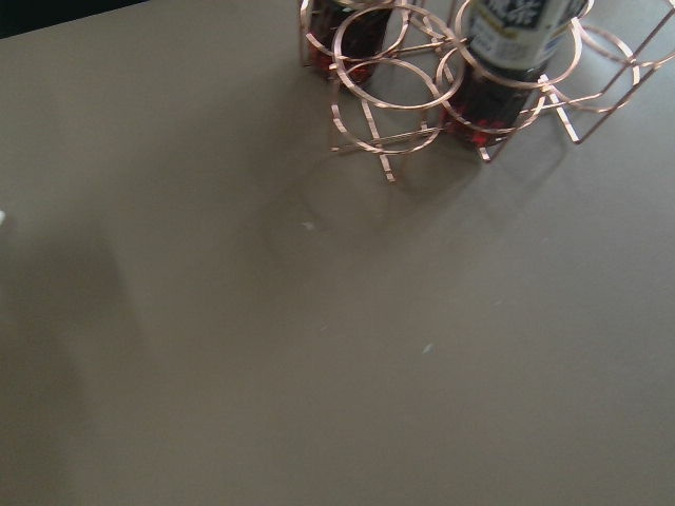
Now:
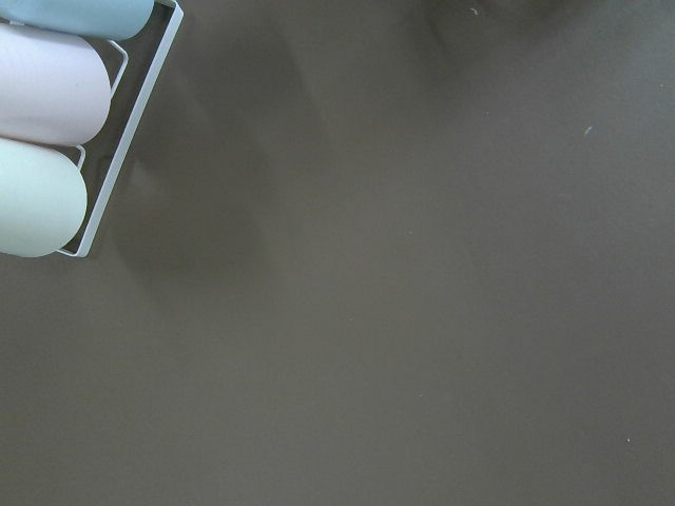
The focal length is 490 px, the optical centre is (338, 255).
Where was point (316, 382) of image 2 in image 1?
out of view
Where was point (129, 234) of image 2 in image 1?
out of view
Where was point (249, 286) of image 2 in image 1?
out of view
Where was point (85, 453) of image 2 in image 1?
out of view
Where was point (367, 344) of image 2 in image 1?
out of view
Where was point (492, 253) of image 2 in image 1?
out of view
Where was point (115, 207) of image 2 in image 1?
out of view
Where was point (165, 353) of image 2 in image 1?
out of view
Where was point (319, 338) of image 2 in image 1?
out of view
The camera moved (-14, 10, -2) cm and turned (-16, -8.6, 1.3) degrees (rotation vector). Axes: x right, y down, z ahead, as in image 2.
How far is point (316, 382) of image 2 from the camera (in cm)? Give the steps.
Match in image 1: out of view, so can't triangulate
Depth by eye ≈ 38.3 cm
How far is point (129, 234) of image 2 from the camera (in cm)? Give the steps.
Match in image 1: out of view, so can't triangulate
Depth by eye ≈ 39.0 cm
